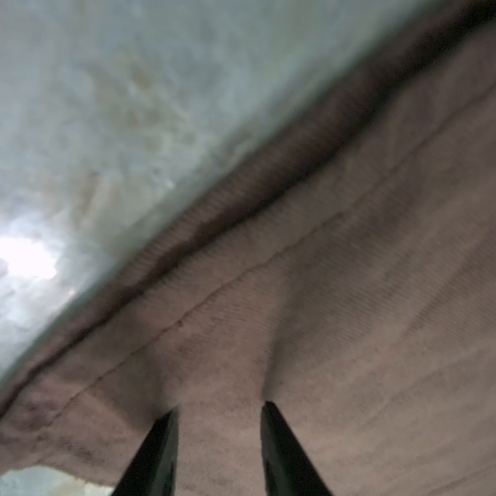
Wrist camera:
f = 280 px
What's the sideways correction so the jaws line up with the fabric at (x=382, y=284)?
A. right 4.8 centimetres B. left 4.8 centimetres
A.

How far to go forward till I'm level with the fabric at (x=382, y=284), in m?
0.006 metres

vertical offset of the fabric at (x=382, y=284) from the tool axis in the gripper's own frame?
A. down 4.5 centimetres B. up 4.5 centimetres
B.

